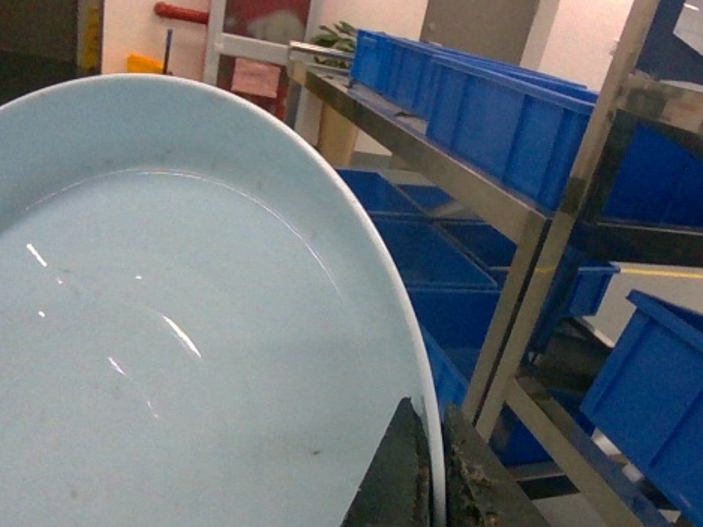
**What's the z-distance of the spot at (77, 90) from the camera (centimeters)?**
Looks like 13.8 cm.

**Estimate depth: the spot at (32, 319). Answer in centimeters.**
Somewhere near 14.5 cm.

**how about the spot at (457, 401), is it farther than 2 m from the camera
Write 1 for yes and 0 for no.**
0

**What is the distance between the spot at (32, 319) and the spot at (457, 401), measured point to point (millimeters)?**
They're about 980 mm apart.

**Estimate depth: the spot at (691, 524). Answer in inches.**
It's 24.7 in away.

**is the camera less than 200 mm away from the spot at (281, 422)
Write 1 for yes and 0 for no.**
1

